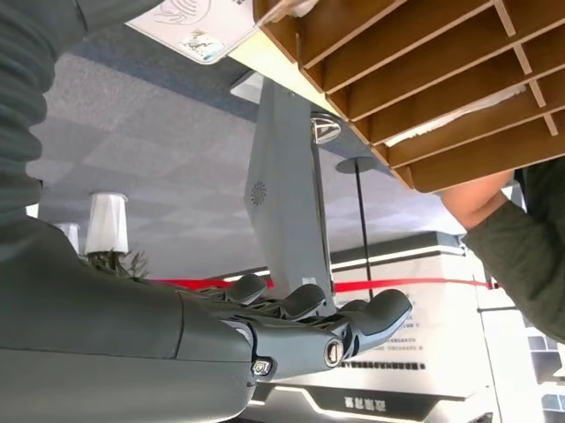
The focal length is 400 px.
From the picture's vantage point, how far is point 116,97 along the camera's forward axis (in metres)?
1.852

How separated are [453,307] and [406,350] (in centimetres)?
105.4

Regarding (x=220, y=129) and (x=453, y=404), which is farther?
(x=453, y=404)

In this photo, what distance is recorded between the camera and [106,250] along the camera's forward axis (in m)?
3.044

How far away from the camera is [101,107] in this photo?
6.314ft

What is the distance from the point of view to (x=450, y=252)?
6.148 m

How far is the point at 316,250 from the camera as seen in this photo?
1557 mm

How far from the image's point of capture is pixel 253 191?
5.340 feet

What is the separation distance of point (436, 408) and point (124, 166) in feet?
18.254

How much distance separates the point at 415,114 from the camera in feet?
0.838

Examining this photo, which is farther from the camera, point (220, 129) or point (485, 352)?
point (485, 352)

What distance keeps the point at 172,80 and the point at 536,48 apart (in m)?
1.724

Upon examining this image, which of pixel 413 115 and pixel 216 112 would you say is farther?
pixel 216 112

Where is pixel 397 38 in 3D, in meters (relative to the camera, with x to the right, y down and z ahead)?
(0.063, -0.095, 0.214)

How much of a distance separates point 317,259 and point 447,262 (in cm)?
518.8

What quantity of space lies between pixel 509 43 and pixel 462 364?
252.15 inches

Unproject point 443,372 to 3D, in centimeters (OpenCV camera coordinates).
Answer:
(240.4, 240.5, 580.1)

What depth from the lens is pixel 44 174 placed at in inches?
106.28

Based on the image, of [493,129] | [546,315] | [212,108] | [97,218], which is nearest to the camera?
[493,129]

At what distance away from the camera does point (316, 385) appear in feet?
24.542

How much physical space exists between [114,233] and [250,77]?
1999 mm

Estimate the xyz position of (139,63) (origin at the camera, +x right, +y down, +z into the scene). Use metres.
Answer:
(-0.579, -0.602, 1.616)

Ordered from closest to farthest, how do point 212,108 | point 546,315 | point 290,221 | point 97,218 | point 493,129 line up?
1. point 493,129
2. point 546,315
3. point 290,221
4. point 212,108
5. point 97,218
